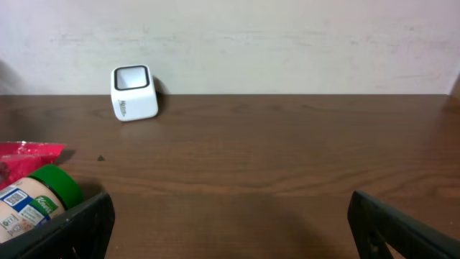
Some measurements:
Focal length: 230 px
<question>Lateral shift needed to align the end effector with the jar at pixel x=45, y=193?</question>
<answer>0.192 metres to the left or so.</answer>
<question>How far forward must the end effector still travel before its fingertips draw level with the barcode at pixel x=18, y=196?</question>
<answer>0.105 metres forward.</answer>
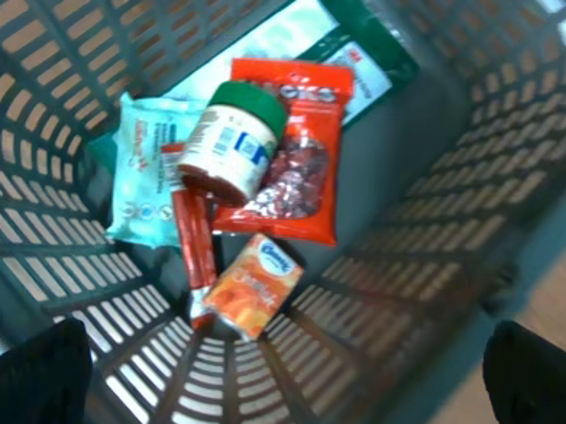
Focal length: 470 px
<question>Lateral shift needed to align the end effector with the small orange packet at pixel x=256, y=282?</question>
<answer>0.023 metres to the left or so.</answer>
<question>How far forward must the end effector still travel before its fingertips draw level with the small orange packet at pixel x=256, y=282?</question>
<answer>0.238 metres forward.</answer>
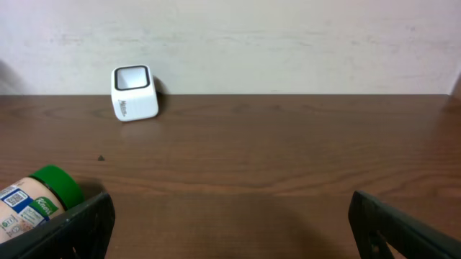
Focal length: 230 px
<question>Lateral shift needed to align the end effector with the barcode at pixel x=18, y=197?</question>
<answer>0.205 metres to the left or so.</answer>
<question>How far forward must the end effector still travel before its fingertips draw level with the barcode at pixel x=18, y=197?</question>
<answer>0.104 metres forward.</answer>
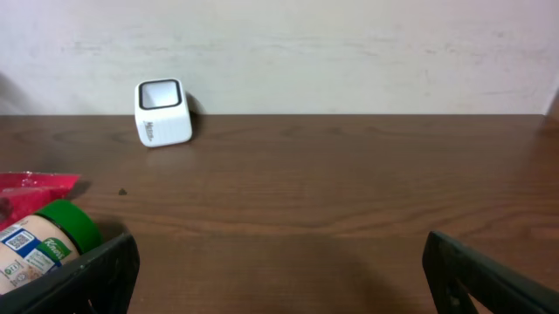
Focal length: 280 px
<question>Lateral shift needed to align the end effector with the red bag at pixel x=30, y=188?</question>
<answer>0.300 metres to the left or so.</answer>
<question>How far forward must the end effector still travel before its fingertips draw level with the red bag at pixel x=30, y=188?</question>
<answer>0.218 metres forward.</answer>
